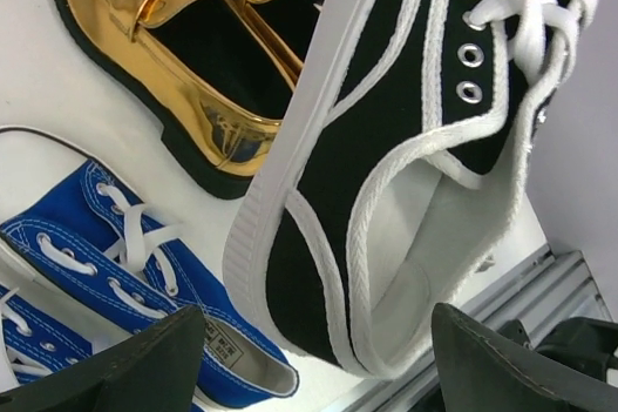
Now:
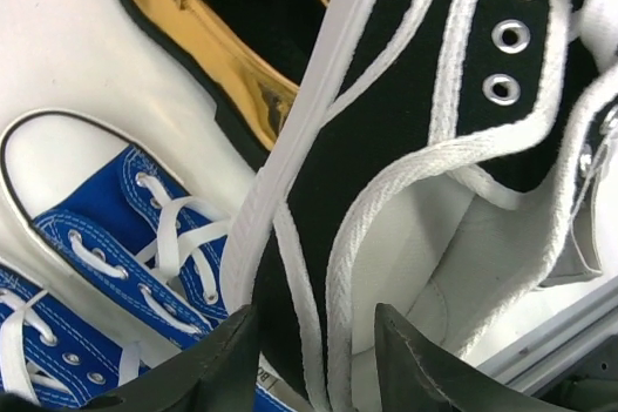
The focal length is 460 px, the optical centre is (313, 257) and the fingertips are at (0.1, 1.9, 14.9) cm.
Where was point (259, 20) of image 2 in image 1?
[202, 54]
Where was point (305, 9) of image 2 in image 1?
[238, 49]
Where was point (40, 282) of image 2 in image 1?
[6, 284]
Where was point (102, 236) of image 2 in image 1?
[72, 237]
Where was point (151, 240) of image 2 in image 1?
[115, 240]
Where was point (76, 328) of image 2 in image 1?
[47, 322]
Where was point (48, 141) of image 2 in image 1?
[14, 154]
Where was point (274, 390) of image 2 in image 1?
[238, 365]
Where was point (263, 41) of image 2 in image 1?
[206, 71]
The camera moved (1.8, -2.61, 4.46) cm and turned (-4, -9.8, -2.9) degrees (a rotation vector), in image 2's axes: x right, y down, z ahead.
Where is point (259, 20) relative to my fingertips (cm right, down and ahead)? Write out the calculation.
In image 1: (202, 54)
Lens distortion: small
Corrected for the turn = (202, 54) rotated by (4, 9.8, 2.9) degrees = (292, 16)
Disparity in x = 292 − 259 = 33 px
Pixels from centre = 292 − 313 = -21 px
Depth = (focal length × move right − pixels from centre × move ahead) ÷ disparity = (460 × 1.8 − (-21) × 4.46) ÷ 33 = (828 − (-93.66)) ÷ 33 = 921.66 ÷ 33 = 27.9 cm
Right of the camera = (x − centre x) × depth ÷ focal length = (259 − 313) × 27.9 ÷ 460 = -3.3 cm
Down from the camera = (y − centre y) × depth ÷ focal length = (20 − 257) × 27.9 ÷ 460 = -14.4 cm
Offset = (right, down, depth) − fingertips = (-3.3, -14.4, 27.9) − (0.1, 1.9, 14.9) = (-3.4, -16.3, 13.0) cm
Between the fingers? no
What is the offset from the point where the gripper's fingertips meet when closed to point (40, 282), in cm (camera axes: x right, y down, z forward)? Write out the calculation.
In image 1: (6, 284)
Lens distortion: small
Corrected for the turn = (6, 284) rotated by (4, 9.8, 2.9) degrees = (109, 239)
Disparity in x = 109 − 40 = 69 px
Pixels from centre = 109 − 313 = -204 px
Depth = (focal length × move right − pixels from centre × move ahead) ÷ disparity = (460 × 1.8 − (-204) × 4.46) ÷ 69 = (828 − (-909.84)) ÷ 69 = 1737.84 ÷ 69 = 25.2 cm
Right of the camera = (x − centre x) × depth ÷ focal length = (40 − 313) × 25.2 ÷ 460 = -15.0 cm
Down from the camera = (y − centre y) × depth ÷ focal length = (282 − 257) × 25.2 ÷ 460 = 1.4 cm
Offset = (right, down, depth) − fingertips = (-15.0, 1.4, 25.2) − (0.1, 1.9, 14.9) = (-15.1, -0.5, 10.3) cm
Between the fingers? no
